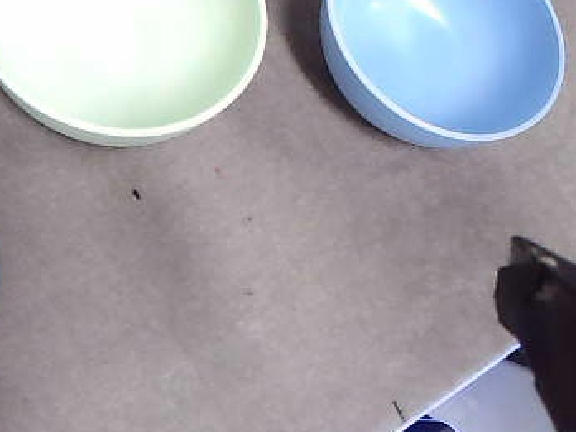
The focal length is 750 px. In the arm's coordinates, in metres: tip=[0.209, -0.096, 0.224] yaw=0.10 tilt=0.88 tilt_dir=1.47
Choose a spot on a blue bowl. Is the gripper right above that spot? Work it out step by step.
Blue bowl: at (441, 30)
Going straight down, the gripper lands at: (131, 420)
Offset right in the picture ≈ 0.167 m
Offset up in the picture ≈ 0.218 m
Picture right, in the arm's axes = (cos(yaw), sin(yaw)) = (cos(0.10), sin(0.10)) = (0.995, 0.100)
Picture up, in the arm's axes = (-sin(yaw), cos(yaw)) = (-0.100, 0.995)
Move = offset right × picture right + offset up × picture up = 0.167 × (0.995, 0.100) + 0.218 × (-0.100, 0.995) = (0.144, 0.234) m
Goal = tip + move = (0.209, -0.096) + (0.144, 0.234) = (0.353, 0.138) m
Distance to move = √(0.144² + 0.234²) = 0.275 m
Lined up (within 0.02 m)? 0.275 ≥ 0.02, so no
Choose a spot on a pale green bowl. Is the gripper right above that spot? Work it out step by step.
Pale green bowl: at (116, 5)
Going straight down, the gripper lands at: (131, 420)
Offset right in the picture ≈ -0.024 m
Offset up in the picture ≈ 0.200 m
Picture right, in the arm's axes = (cos(yaw), sin(yaw)) = (cos(0.10), sin(0.10)) = (0.995, 0.100)
Picture up, in the arm's axes = (-sin(yaw), cos(yaw)) = (-0.100, 0.995)
Move = offset right × picture right + offset up × picture up = -0.024 × (0.995, 0.100) + 0.200 × (-0.100, 0.995) = (-0.044, 0.197) m
Goal = tip + move = (0.209, -0.096) + (-0.044, 0.197) = (0.165, 0.101) m
Distance to move = √((-0.044)² + 0.197²) = 0.202 m
Lined up (within 0.02 m)? 0.202 ≥ 0.02, so no
